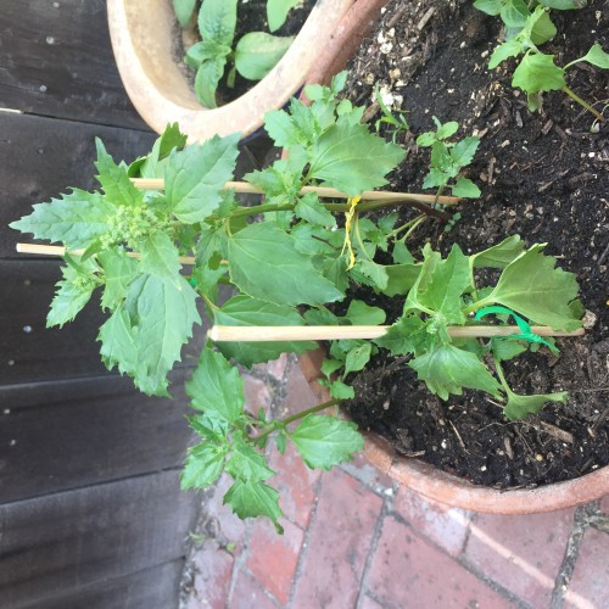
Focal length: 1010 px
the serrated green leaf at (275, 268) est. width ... 45mm
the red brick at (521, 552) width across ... 88mm
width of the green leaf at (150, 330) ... 49mm
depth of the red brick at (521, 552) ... 933mm
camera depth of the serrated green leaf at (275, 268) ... 663mm
